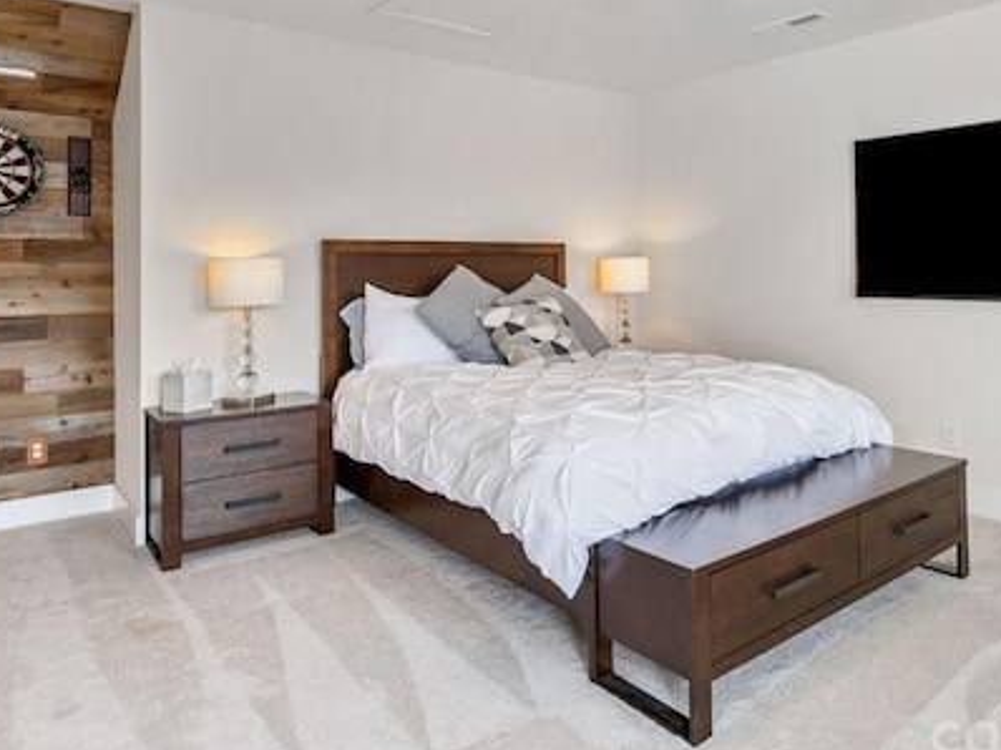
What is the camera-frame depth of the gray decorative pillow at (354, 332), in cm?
412.5
